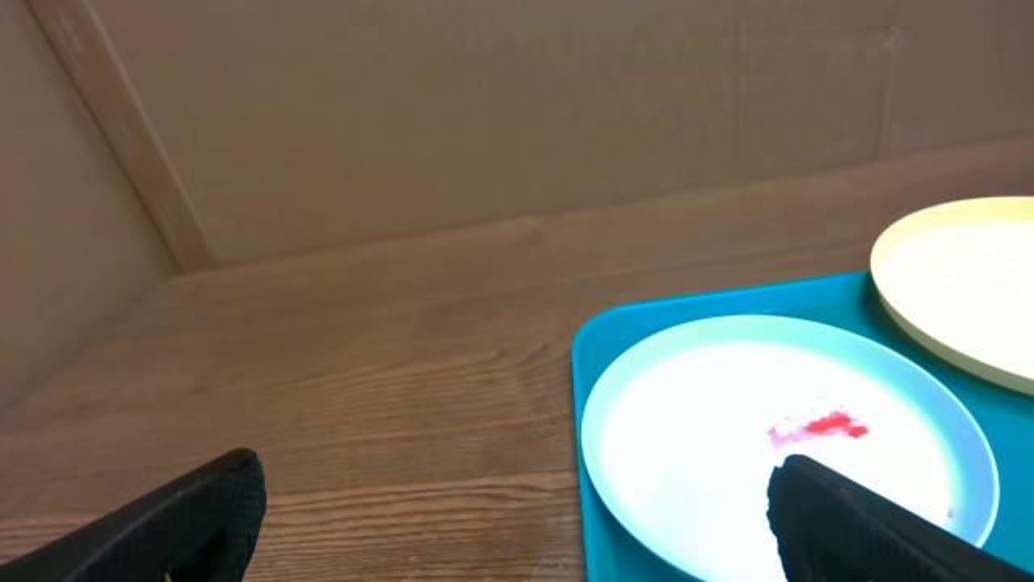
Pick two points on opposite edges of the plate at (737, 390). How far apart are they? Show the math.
Physical span ≈ 18.4 cm
Opposite edges: (589, 476), (965, 410)
Apparent span = √((965 − 589)² + (476 − 410)²) = 382 px
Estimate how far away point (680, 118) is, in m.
0.560
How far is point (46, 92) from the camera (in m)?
0.573
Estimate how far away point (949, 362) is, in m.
0.297
